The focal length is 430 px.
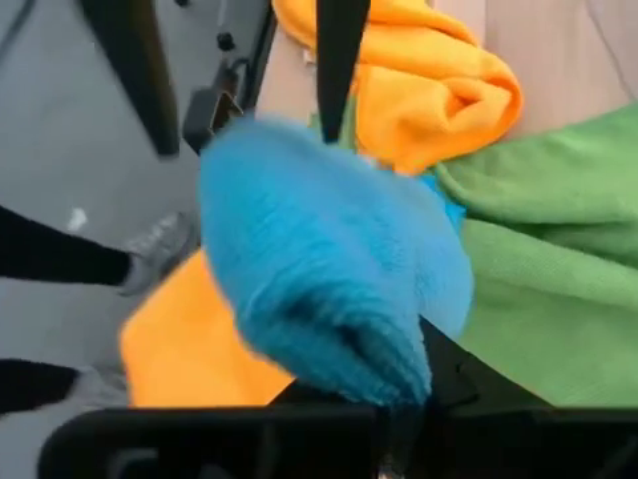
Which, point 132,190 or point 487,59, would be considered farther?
point 132,190

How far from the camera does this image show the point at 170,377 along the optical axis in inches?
11.81

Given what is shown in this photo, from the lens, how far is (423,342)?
7.7cm

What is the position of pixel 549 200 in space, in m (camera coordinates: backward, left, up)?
(-0.252, -0.140, 0.024)

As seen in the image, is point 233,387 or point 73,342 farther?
point 73,342

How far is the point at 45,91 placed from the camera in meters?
1.85

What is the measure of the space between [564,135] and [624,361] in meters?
0.16

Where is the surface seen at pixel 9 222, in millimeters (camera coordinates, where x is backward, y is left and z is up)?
(-913, 632, 34)

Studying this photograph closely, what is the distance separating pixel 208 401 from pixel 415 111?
9.29 inches

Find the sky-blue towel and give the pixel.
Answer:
(323, 260)

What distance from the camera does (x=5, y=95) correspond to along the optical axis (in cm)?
191.0

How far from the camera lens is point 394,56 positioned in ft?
1.12

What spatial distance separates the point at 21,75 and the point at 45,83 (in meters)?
0.16

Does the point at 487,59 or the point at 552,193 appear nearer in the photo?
the point at 552,193

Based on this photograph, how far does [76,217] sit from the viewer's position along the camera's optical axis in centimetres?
153.2

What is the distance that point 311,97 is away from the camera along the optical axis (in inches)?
14.83

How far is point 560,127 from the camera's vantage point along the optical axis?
0.30m

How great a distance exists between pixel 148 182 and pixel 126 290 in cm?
42.0
